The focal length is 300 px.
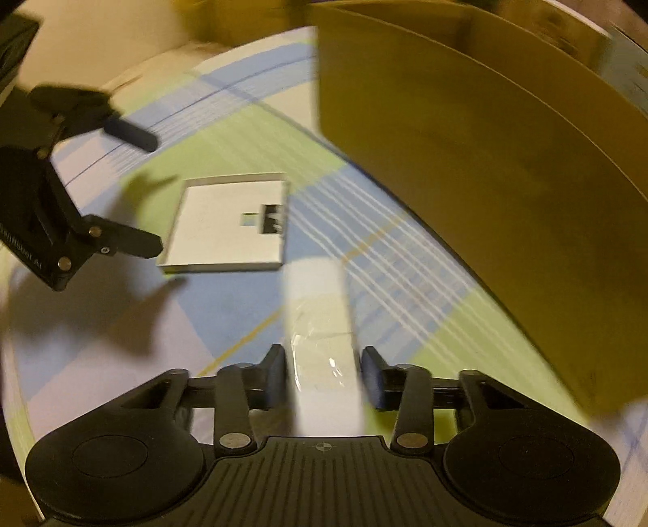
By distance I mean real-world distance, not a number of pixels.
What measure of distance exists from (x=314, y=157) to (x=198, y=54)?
1354 millimetres

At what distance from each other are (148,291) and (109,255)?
55 mm

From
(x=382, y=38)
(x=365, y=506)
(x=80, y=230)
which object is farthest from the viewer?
(x=382, y=38)

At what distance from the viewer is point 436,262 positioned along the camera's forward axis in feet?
0.656

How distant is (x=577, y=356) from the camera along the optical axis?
134 mm

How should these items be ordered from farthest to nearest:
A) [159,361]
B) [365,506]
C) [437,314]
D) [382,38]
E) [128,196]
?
[128,196] > [437,314] > [159,361] > [382,38] > [365,506]

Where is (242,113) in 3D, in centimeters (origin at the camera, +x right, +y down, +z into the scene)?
(-8.7, -17.9, 28.2)

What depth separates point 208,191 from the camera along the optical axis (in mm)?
225

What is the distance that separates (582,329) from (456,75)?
15.2 cm

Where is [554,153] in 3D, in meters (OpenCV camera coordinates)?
(0.100, -0.055, 0.094)

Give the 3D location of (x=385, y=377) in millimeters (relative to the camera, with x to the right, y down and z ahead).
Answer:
(21, 33, 98)

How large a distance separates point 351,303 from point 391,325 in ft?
0.091

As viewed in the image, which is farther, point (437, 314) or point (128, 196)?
point (128, 196)

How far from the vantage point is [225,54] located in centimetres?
37.5

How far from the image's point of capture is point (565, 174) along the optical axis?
0.311 feet

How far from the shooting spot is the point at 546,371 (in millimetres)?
160

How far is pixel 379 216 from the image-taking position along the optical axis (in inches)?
8.56

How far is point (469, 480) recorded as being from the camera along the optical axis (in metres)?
0.043

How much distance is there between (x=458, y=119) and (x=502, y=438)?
145 millimetres

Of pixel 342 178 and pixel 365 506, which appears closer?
pixel 365 506

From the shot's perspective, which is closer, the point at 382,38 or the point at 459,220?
the point at 382,38

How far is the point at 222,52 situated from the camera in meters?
0.999

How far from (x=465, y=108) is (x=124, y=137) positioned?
9.14 inches
